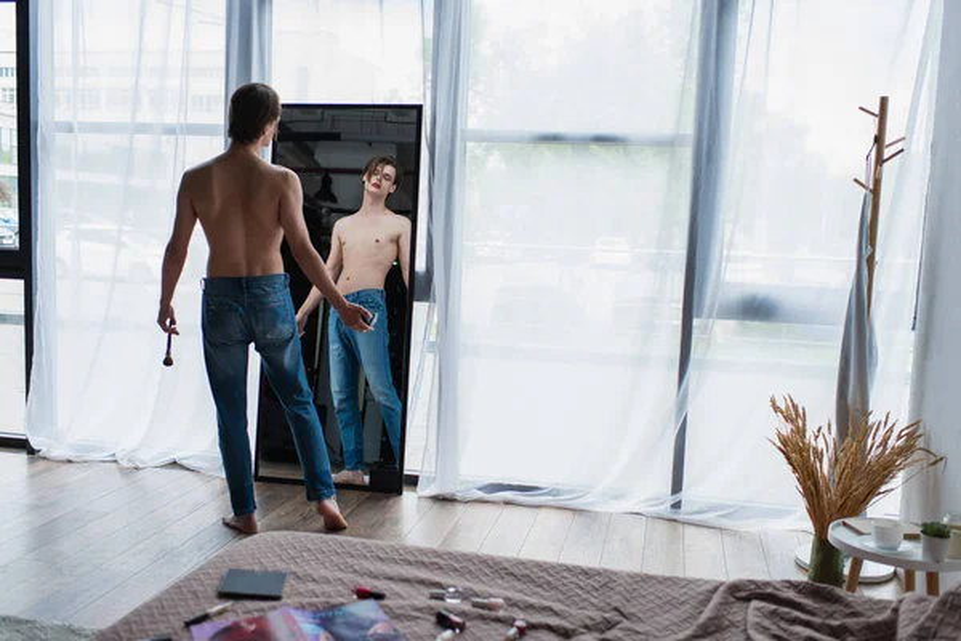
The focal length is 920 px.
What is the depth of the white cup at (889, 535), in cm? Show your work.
Edges: (887, 519), (887, 551)
True size ≈ 8.0 cm
Apparent size = 551 − 519 = 32 px
Depth = focal length × true size ÷ apparent size = 920 × 8.0 ÷ 32 = 230.0 cm
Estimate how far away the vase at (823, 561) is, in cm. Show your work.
Edges: (826, 539), (826, 584)
True size ≈ 14.2 cm
Apparent size = 584 − 539 = 45 px
Depth = focal length × true size ÷ apparent size = 920 × 14.2 ÷ 45 = 290.3 cm
